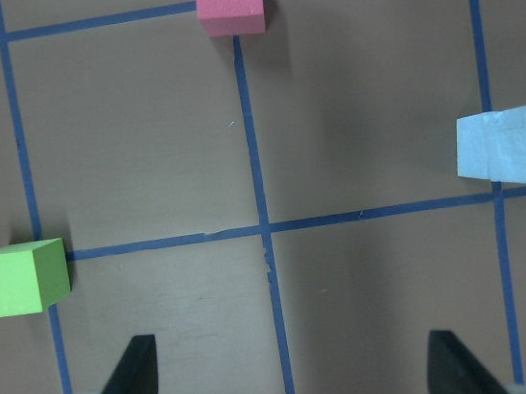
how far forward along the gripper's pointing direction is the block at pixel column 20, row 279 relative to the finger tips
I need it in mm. 254
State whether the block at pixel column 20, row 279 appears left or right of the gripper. left
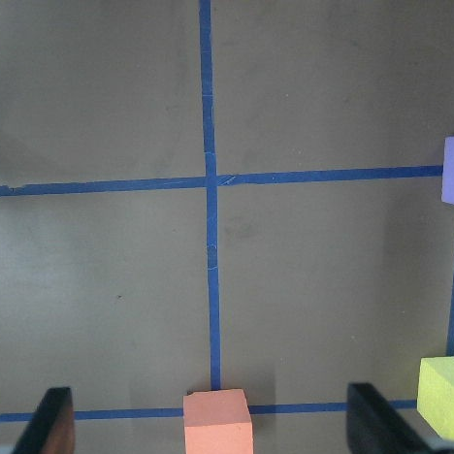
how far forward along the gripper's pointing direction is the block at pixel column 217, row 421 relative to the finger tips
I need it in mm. 239
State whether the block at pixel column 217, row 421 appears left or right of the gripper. right
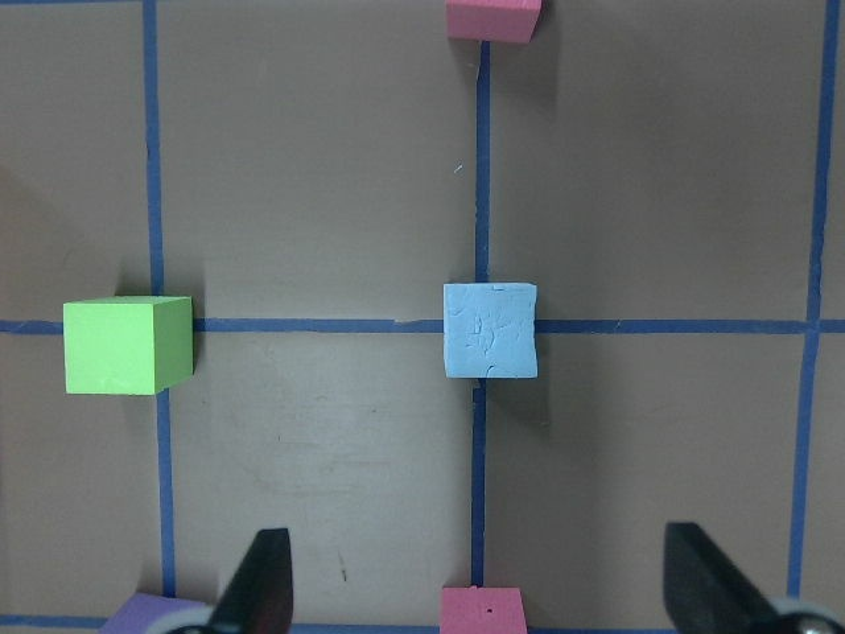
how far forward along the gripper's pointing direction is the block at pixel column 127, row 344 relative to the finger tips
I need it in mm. 242
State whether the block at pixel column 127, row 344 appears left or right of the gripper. left
